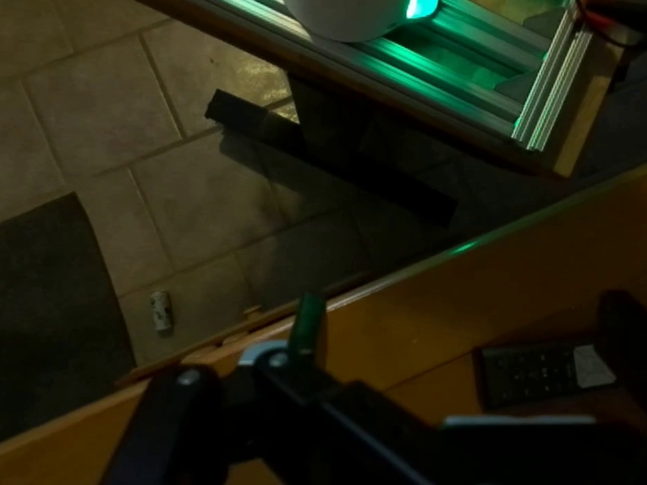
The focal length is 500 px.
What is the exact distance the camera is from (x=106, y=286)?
50.09 inches

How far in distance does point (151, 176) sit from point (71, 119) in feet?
0.767

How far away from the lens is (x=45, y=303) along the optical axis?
127.7 cm

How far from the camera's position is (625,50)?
50.0cm

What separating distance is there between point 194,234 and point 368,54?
0.859 meters

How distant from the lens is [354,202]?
1.253 m

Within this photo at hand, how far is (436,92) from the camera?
512 mm

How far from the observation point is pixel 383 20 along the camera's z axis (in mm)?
480

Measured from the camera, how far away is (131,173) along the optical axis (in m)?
1.276

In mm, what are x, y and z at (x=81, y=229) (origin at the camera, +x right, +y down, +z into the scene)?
(-580, -32, 1278)

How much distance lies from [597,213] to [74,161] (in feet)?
3.968

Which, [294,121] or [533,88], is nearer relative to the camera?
[533,88]

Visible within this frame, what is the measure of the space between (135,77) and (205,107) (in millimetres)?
182

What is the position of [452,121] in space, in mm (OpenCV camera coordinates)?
(134, -127, 516)

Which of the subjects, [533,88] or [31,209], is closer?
[533,88]

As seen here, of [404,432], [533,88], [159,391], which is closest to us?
[404,432]

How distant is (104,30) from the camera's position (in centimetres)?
128.4

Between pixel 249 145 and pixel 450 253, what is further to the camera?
pixel 249 145

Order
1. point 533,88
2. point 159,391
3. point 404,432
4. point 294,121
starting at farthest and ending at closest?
1. point 294,121
2. point 533,88
3. point 159,391
4. point 404,432

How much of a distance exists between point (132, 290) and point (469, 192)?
33.97 inches

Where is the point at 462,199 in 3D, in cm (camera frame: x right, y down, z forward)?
(34.8, -10.7, 123.5)

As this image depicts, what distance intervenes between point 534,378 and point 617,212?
165mm

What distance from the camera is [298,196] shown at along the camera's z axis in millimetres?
1260
